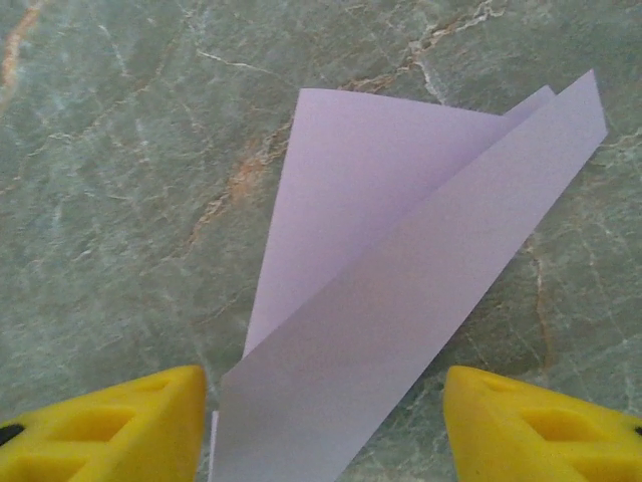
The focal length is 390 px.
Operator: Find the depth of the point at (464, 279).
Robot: around 96 mm
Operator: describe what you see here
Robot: a folded piece of pale purple paper lies on a grey-green stone-look surface with white and rusty veins. two yellow gripper fingers poke in from the bottom corners, one on each side of the paper.
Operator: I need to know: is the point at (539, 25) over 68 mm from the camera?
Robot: yes
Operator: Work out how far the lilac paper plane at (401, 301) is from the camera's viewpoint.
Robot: around 94 mm
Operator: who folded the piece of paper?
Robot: i can't tell from the photo who folded it.
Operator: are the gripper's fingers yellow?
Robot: yes, they're yellow
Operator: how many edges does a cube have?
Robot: twelve edges
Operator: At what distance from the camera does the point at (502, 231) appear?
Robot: around 96 mm
